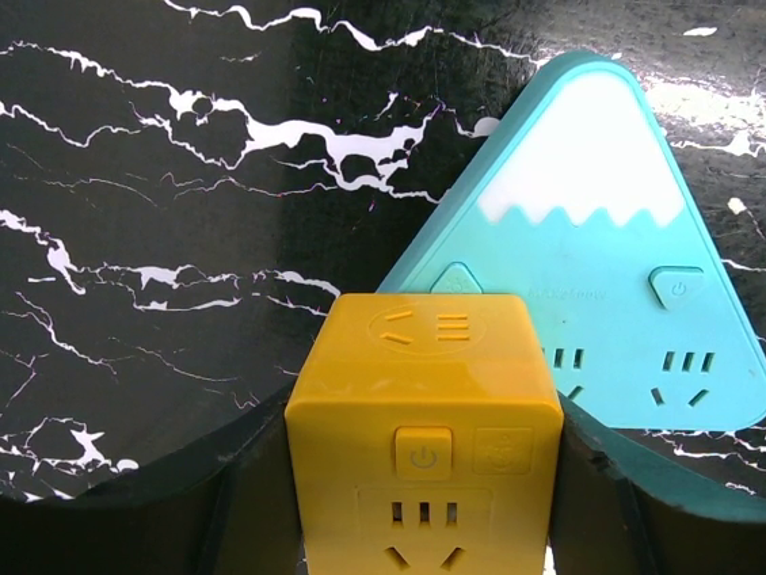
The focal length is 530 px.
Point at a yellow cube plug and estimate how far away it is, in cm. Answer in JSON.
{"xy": [426, 417], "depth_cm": 11.0}
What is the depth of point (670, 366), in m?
0.17
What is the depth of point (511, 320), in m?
0.14
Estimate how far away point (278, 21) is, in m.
0.18
